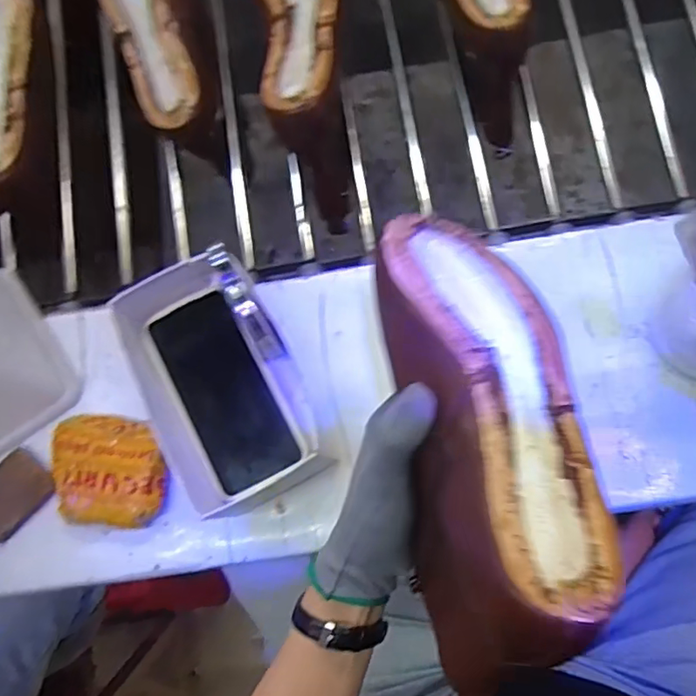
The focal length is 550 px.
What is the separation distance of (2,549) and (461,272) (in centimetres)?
43.8

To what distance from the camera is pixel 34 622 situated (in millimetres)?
629

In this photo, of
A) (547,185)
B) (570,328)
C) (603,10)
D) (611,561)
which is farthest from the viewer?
(603,10)

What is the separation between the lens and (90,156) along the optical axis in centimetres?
71.3

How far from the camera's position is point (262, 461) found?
1.436 feet

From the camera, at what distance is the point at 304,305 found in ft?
1.609

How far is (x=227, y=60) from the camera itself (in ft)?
2.088

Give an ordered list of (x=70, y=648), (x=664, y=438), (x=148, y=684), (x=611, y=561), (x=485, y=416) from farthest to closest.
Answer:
(x=148, y=684) → (x=70, y=648) → (x=664, y=438) → (x=485, y=416) → (x=611, y=561)

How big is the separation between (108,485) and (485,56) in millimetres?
498

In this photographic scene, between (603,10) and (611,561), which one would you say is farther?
(603,10)

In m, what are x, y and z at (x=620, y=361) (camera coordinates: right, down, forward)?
(0.220, 0.012, 0.408)

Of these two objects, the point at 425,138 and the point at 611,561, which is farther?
the point at 425,138

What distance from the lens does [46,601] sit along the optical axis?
63.1 centimetres

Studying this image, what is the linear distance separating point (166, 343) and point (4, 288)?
15.1 cm

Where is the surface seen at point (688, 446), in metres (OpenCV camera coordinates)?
(0.262, 0.076, 0.373)

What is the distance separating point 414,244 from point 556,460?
0.466 ft

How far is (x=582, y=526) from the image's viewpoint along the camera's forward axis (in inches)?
7.96

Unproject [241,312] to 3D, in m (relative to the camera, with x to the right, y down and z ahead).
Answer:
(-0.070, -0.021, 0.423)

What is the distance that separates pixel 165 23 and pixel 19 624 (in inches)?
24.19

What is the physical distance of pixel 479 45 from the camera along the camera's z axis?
1.753 feet

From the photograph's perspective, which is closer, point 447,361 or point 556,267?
point 447,361

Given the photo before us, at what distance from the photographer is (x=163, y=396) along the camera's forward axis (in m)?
0.455

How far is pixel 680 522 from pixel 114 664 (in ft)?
3.684
